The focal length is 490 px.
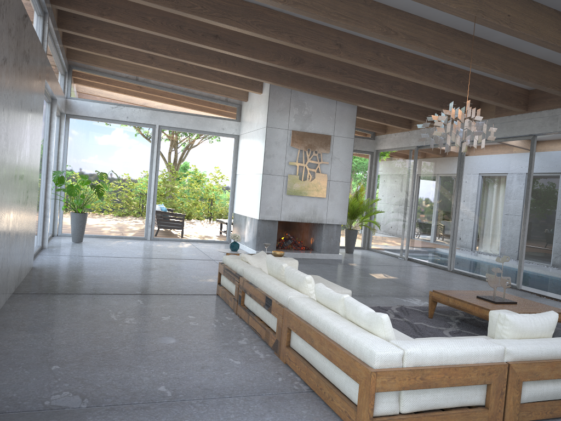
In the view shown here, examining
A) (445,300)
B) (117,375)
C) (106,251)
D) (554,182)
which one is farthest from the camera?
(554,182)

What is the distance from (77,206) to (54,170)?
4.18 feet

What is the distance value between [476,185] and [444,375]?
769 centimetres

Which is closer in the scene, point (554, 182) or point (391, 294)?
point (391, 294)

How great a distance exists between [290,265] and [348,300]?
287cm

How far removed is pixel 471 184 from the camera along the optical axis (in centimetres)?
990

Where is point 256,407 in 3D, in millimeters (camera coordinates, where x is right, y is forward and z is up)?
(-153, 3054, -1238)

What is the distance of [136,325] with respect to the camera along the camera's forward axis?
4.58 m

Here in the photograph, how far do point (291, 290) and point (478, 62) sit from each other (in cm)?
451

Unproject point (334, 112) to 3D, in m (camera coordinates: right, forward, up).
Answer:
(1.16, 10.48, 2.11)

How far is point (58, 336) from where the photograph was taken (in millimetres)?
4069

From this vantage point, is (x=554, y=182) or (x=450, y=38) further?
(x=554, y=182)

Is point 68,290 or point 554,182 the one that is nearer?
point 68,290

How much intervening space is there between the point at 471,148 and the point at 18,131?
8.30 meters

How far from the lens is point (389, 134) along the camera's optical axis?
1258cm

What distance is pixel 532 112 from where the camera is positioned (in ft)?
27.6

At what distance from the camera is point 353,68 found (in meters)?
8.59

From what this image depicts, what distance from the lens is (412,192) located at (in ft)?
38.1

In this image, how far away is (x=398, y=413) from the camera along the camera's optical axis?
2.80 metres

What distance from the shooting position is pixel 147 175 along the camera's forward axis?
11295 mm

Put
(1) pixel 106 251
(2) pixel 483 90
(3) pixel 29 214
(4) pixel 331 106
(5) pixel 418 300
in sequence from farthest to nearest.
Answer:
(4) pixel 331 106 > (1) pixel 106 251 > (2) pixel 483 90 > (5) pixel 418 300 > (3) pixel 29 214

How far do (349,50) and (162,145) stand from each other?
5671 mm

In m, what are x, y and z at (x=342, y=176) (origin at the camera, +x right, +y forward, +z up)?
(1.36, 10.65, 0.74)
